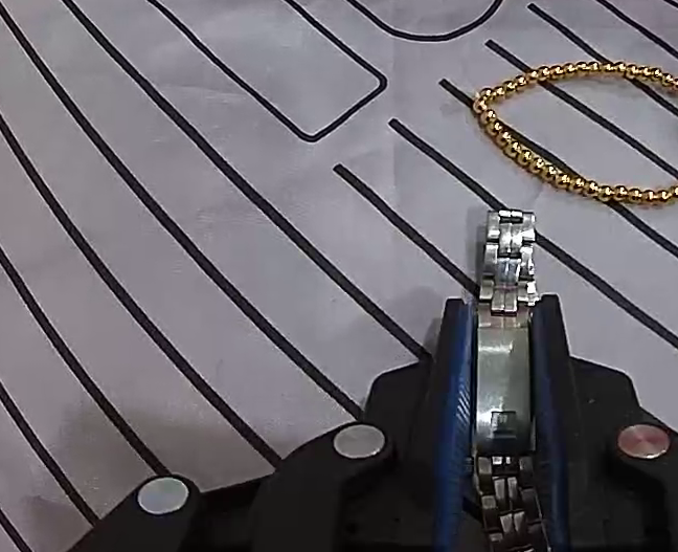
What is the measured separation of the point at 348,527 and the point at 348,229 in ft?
0.260

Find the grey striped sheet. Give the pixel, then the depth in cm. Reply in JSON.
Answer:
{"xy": [82, 268], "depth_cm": 14.0}

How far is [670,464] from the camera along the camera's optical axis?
69 mm

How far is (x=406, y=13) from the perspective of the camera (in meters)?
0.165

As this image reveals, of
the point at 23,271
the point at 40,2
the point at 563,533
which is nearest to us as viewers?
the point at 563,533

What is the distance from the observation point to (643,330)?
12.5 centimetres

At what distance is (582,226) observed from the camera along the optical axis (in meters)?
0.136

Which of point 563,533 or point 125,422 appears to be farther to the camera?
point 125,422

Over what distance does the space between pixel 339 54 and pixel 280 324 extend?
0.073m

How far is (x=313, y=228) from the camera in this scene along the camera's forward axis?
0.461ft

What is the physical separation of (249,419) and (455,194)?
0.067 metres

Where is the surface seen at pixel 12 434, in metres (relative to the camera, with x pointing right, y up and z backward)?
(-0.073, -0.037, -0.126)

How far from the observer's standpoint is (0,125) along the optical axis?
0.158m

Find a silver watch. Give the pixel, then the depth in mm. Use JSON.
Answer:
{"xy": [507, 310], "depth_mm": 125}

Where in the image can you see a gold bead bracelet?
(600, 142)

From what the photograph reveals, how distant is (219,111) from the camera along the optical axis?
6.08 inches

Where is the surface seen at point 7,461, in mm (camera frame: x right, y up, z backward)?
(-74, -42, -124)

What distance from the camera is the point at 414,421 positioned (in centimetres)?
8.6

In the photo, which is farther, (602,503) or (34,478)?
(34,478)

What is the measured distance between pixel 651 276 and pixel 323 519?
0.318ft
